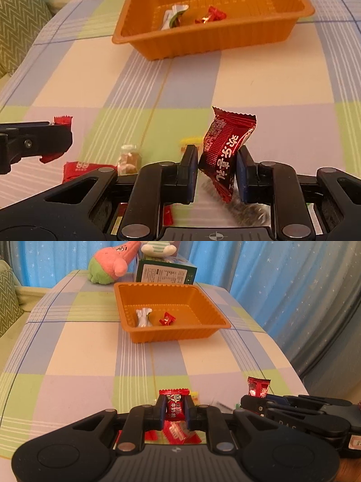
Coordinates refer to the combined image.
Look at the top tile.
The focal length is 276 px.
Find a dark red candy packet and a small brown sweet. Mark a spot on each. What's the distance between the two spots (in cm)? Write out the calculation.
Dark red candy packet: at (226, 153), depth ≈ 13.5 cm
Small brown sweet: at (130, 155), depth ≈ 27.6 cm
Difference in the image plane ≈ 10.4 cm
Depth difference = 27.6 − 13.5 = 14.1 cm
Straight-line distance = √(difference in the image plane² + depth difference²) = √(10.4² + 14.1²) = 17.5 cm
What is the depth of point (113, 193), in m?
0.082
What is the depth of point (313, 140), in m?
0.273
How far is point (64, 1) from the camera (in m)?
1.171
